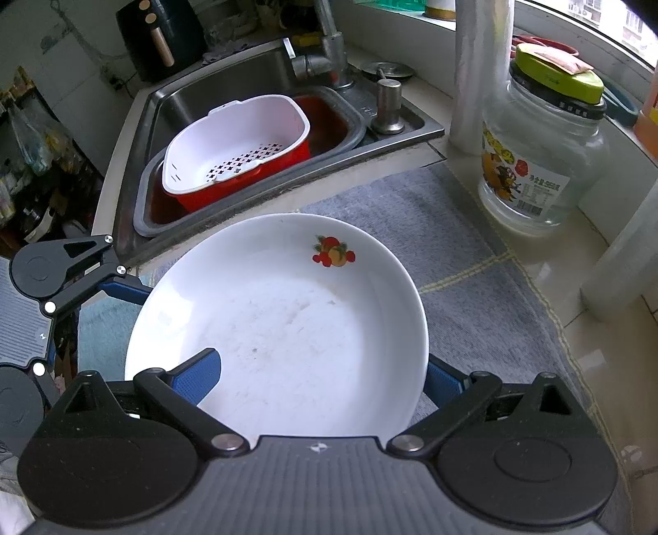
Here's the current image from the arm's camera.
### Who's closer to the camera, the spot at pixel (410, 272) or the spot at pixel (400, 189)? Tell me briefly.
the spot at pixel (410, 272)

### How much farther off is the spot at pixel (390, 131) than the spot at pixel (123, 503)? Tell me briefly.
0.296 meters more distance.

### What's the length of the vector from the spot at pixel (400, 189) to the spot at pixel (532, 177)? Answer in a sentence.
They're about 0.126 meters apart.

